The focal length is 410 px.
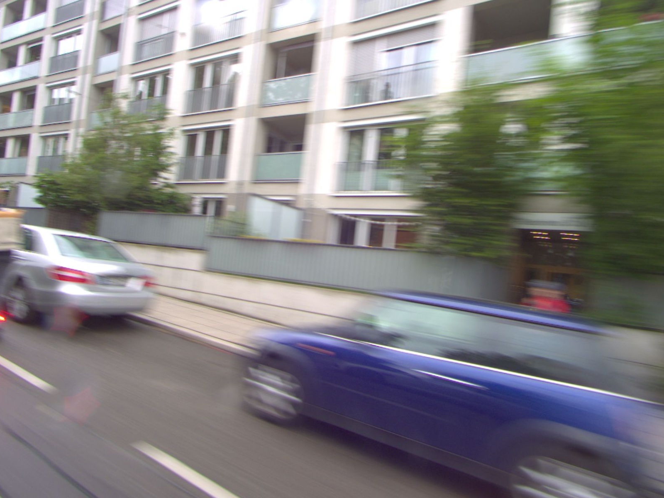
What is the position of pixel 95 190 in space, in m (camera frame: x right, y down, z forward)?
(-7.75, -1.85, 13.09)

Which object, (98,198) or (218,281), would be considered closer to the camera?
(218,281)

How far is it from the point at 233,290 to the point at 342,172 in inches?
236

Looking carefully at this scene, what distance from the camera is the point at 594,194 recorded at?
6.98 metres

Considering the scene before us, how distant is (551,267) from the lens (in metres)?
12.2

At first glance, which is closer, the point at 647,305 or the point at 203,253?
the point at 647,305

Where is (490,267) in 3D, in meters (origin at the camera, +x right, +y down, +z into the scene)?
(3.20, 0.37, 8.48)

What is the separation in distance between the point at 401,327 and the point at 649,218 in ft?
13.2

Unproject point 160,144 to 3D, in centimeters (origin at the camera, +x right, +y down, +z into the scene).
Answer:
(-633, -370, 1490)

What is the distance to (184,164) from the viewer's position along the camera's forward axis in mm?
17559

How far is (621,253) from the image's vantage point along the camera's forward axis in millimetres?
6849

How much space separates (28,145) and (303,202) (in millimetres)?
22017

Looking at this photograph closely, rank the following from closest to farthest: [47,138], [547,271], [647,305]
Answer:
[647,305]
[547,271]
[47,138]

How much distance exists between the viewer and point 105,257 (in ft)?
23.0

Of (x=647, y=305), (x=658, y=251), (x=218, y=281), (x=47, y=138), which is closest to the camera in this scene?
(x=658, y=251)

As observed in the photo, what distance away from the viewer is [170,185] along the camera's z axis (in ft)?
51.0

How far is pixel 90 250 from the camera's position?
7.81 m

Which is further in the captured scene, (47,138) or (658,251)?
(47,138)

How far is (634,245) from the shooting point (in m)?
6.37

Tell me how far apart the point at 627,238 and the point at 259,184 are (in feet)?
38.0

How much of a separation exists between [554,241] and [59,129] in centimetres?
2438

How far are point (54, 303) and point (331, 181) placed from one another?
932 centimetres

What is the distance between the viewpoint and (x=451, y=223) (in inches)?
283
